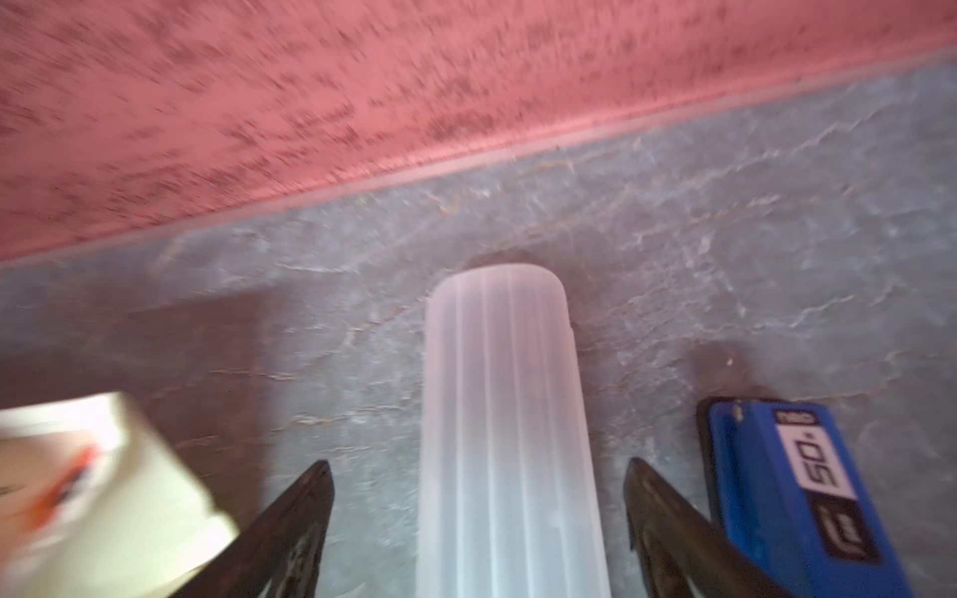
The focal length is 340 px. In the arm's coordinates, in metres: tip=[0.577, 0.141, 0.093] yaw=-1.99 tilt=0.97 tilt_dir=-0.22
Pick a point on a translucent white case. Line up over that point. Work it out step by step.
Translucent white case: pixel (497, 414)
Where the gripper would land: (510, 482)
Offset right in the picture ≈ -0.005 m
Offset up in the picture ≈ 0.025 m
Picture right, in the arm's axes = (cos(yaw), sin(yaw)) = (cos(-1.99), sin(-1.99)) = (-0.407, -0.913)
Picture up, in the arm's axes = (-sin(yaw), cos(yaw)) = (0.913, -0.407)
Move = offset right · picture right + offset up · picture up = -0.005 · (-0.407, -0.913) + 0.025 · (0.913, -0.407) = (0.025, -0.006) m
Goal = tip + move = (0.577, 0.141) + (0.025, -0.006) = (0.602, 0.135) m
Distance to move = √(0.025² + (-0.006)²) = 0.026 m
Lined up to begin with (within 0.02 m)? 0.026 ≥ 0.02, so no
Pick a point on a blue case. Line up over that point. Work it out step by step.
Blue case: pixel (798, 492)
Where the gripper would land: (510, 482)
Offset right in the picture ≈ 0.094 m
Offset up in the picture ≈ -0.002 m
Picture right, in the arm's axes = (cos(yaw), sin(yaw)) = (cos(-1.99), sin(-1.99)) = (-0.407, -0.913)
Picture up, in the arm's axes = (-sin(yaw), cos(yaw)) = (0.913, -0.407)
Move = offset right · picture right + offset up · picture up = 0.094 · (-0.407, -0.913) + (-0.002) · (0.913, -0.407) = (-0.040, -0.085) m
Goal = tip + move = (0.577, 0.141) + (-0.040, -0.085) = (0.537, 0.056) m
Distance to move = √((-0.040)² + (-0.085)²) = 0.094 m
Lined up to begin with (within 0.02 m)? 0.094 ≥ 0.02, so no
